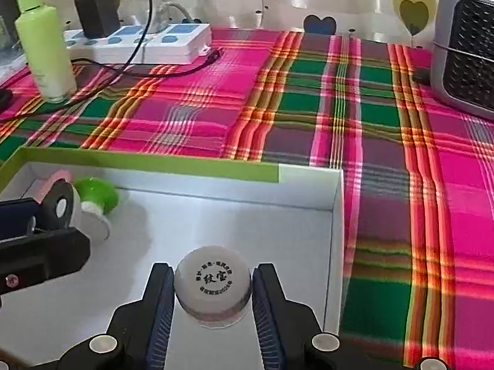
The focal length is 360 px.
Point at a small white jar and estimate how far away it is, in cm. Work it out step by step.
Location: (212, 284)
Opposite edges: (212, 245), (212, 326)
Apparent span = 326 - 245 = 81 px
Physical span ≈ 2.9 cm
Depth = focal length · physical span / apparent span = 360 · 2.9 / 81 = 12.9 cm
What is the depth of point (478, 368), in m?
0.130
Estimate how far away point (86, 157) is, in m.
0.247
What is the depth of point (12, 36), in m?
0.526
